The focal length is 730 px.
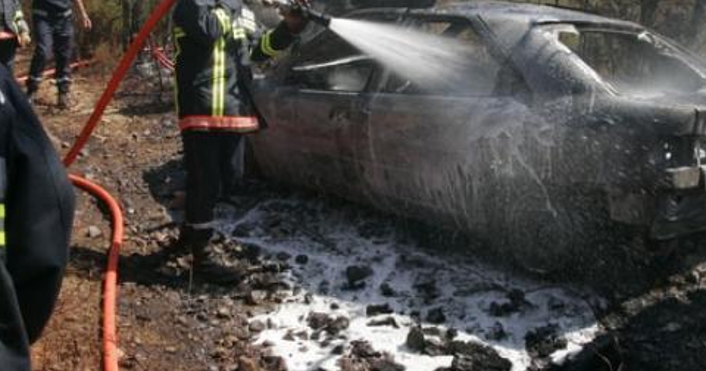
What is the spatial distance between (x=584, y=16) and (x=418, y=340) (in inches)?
93.5

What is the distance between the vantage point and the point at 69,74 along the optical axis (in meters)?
8.83

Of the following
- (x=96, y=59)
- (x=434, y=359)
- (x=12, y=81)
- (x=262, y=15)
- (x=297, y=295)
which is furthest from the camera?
(x=96, y=59)

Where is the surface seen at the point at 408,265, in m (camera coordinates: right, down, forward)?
(0.35, 0.51, 4.59)

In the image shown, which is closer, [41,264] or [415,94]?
[41,264]

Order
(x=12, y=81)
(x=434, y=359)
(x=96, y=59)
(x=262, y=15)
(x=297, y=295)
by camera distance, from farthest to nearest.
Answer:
(x=96, y=59) > (x=262, y=15) > (x=297, y=295) > (x=434, y=359) > (x=12, y=81)

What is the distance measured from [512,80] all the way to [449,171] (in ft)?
2.15

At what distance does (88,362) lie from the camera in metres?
3.51

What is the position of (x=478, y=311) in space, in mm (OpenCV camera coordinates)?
(691, 692, 3963)

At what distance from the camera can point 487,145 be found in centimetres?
405

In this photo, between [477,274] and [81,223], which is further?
[81,223]

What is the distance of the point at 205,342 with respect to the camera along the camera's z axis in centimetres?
387

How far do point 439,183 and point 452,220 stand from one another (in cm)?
25

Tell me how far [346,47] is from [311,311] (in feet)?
6.87

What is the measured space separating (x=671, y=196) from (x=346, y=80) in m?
3.04

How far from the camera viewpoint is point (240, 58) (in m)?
4.69

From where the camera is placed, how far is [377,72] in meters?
4.76

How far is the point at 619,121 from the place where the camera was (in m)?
3.54

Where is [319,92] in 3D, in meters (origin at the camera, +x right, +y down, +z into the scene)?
(-0.23, -0.66, 5.17)

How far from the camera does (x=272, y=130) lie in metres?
5.65

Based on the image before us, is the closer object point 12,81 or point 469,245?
point 12,81

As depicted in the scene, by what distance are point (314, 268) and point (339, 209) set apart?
38.4 inches

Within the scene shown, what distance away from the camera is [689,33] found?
871cm
